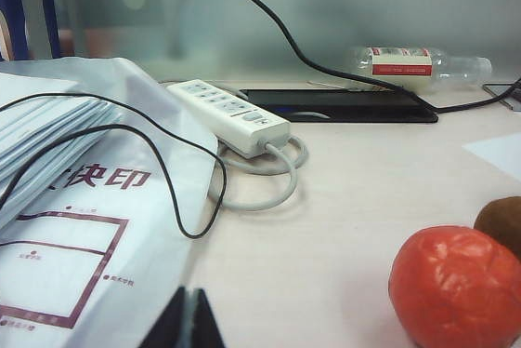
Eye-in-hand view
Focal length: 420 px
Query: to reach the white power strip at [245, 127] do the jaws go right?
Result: yes
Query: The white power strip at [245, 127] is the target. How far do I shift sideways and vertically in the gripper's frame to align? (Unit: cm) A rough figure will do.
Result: The sideways and vertical offset from the gripper's axis to the white power strip at [245, 127] is 2 centimeters to the right and 14 centimeters down.
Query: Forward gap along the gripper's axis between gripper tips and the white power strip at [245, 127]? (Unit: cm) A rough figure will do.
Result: The white power strip at [245, 127] is 32 centimeters ahead.
